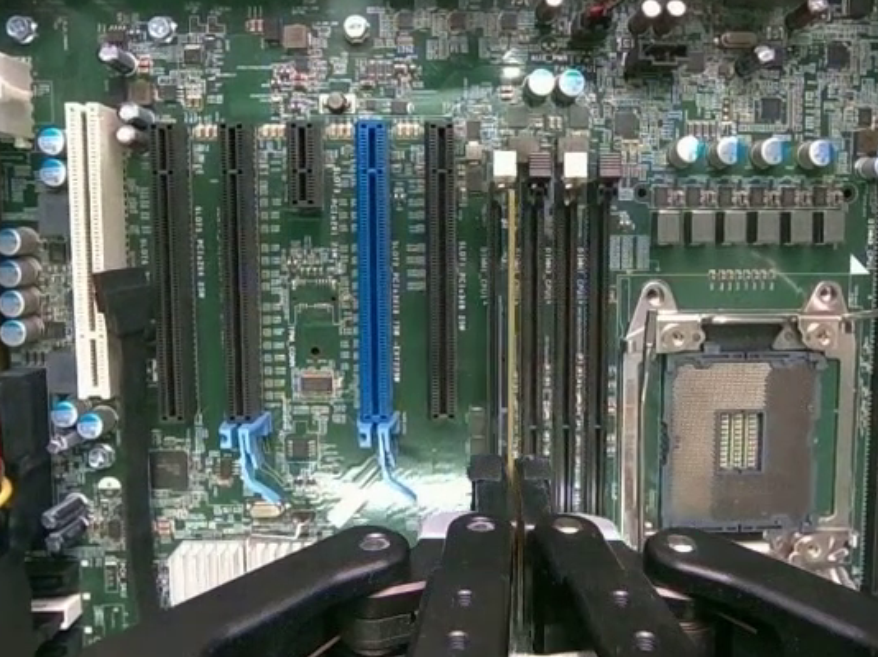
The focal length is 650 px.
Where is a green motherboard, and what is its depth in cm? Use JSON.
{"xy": [326, 303], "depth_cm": 20.2}
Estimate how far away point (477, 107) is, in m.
0.199
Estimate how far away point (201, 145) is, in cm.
19.7
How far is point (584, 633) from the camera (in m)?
0.081
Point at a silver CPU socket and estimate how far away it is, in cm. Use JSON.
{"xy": [743, 426], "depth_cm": 20.7}
